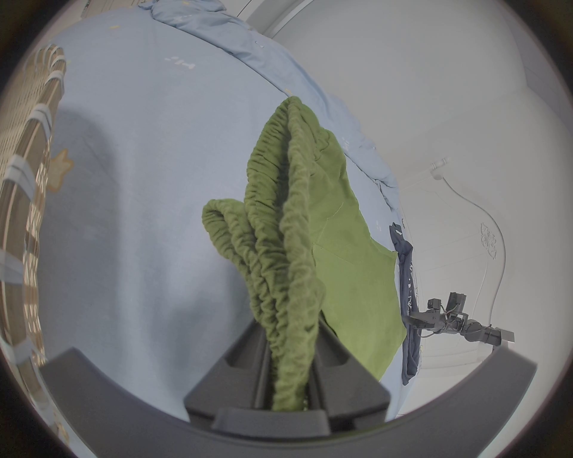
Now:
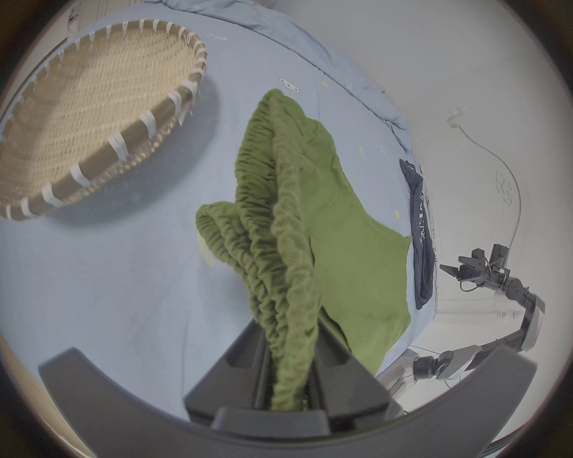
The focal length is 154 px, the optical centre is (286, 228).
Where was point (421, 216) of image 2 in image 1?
[409, 286]
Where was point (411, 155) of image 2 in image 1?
[396, 214]
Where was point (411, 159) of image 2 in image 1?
[397, 219]
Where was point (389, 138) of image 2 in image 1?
[379, 203]
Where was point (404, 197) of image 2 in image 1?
[395, 275]
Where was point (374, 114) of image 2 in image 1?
[366, 175]
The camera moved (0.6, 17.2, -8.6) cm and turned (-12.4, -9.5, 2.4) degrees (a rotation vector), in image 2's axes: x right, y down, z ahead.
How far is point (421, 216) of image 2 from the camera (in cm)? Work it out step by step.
Match in image 1: (409, 286)
Lens distortion: too large to triangulate
Depth by eye ~ 55.4 cm
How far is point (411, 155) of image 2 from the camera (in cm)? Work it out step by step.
Match in image 1: (396, 214)
Lens distortion: too large to triangulate
Depth by eye ~ 79.0 cm
